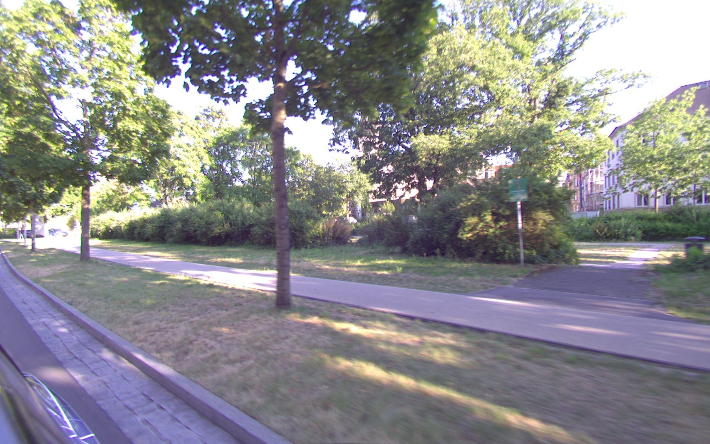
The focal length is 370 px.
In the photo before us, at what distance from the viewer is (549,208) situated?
29.1 feet

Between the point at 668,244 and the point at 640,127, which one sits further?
the point at 640,127

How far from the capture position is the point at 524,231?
8.82m

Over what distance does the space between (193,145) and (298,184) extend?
22.9 metres

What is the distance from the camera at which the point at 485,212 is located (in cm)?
888

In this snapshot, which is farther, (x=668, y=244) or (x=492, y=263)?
(x=668, y=244)

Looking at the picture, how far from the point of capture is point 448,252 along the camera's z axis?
10.6 meters

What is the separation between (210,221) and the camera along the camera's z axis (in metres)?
18.0

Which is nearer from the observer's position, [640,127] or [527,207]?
[527,207]

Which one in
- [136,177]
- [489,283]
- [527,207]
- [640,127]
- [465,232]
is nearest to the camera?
[489,283]

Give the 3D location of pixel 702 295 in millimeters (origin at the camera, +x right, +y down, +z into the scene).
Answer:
(5171, 1067, 5399)

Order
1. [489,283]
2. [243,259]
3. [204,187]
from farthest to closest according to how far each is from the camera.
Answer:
[204,187] > [243,259] > [489,283]

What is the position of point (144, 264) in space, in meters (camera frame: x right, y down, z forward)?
(-7.95, 1.65, 14.31)

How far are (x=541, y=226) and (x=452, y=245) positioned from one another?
7.54ft

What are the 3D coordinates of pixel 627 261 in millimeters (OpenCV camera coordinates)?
(9937, 1402, 13198)

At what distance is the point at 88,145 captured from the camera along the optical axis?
41.1ft

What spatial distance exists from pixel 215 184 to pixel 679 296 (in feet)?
250

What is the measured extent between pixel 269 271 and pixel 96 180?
6.78 metres

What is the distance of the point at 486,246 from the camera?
8.96 m

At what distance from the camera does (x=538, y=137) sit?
26.3 m

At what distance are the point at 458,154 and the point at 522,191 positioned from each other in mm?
27757

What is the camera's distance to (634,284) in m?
6.38

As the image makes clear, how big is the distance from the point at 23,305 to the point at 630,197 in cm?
5347
